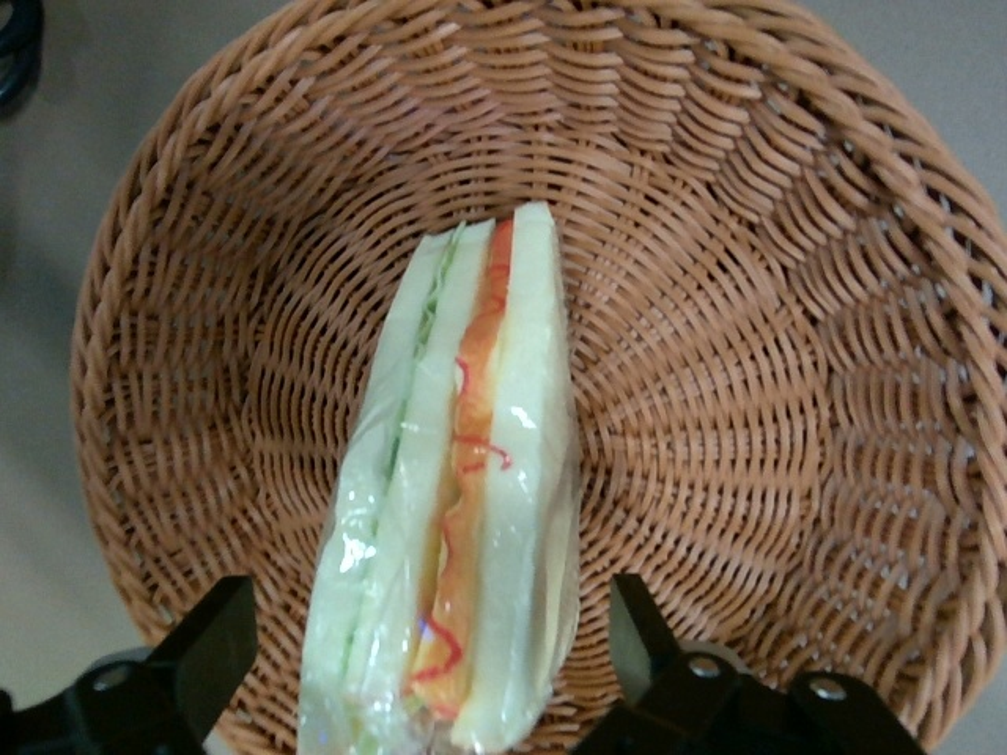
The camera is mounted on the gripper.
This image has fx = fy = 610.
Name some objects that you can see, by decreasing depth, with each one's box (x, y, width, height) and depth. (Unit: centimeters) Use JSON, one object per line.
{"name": "brown wicker basket", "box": [72, 0, 935, 753], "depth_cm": 19.3}
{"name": "wrapped sandwich", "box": [297, 203, 282, 552], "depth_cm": 12.5}

